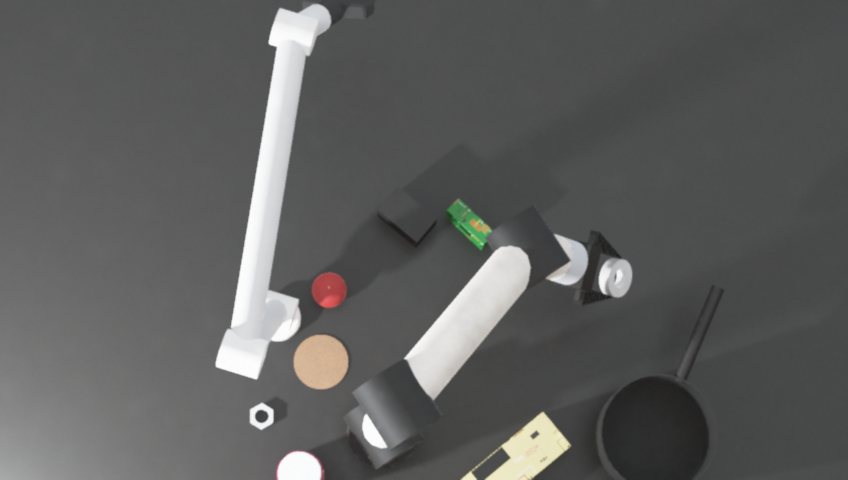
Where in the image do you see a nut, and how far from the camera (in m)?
[256,410], 3.808 m

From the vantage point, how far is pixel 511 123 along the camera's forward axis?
3914mm

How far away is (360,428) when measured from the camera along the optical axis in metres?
3.706

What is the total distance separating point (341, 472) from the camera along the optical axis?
12.523ft

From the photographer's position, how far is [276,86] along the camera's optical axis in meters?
3.395

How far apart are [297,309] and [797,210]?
0.897 meters

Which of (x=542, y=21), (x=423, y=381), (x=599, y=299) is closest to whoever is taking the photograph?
(x=423, y=381)

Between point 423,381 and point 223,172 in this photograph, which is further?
point 223,172

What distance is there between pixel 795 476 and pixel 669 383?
274 mm

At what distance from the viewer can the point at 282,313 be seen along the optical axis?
3.643 meters

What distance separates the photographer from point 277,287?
3860mm

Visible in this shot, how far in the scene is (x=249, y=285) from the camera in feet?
10.901

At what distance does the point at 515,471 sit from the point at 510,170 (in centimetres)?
53.5

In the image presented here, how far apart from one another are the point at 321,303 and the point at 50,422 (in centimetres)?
51.0

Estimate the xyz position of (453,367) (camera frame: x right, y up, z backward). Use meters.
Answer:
(0.045, -0.195, -3.385)

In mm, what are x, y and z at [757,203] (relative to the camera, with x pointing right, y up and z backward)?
(588, 64, -3904)

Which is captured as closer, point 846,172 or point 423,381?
point 423,381

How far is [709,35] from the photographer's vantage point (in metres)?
3.946
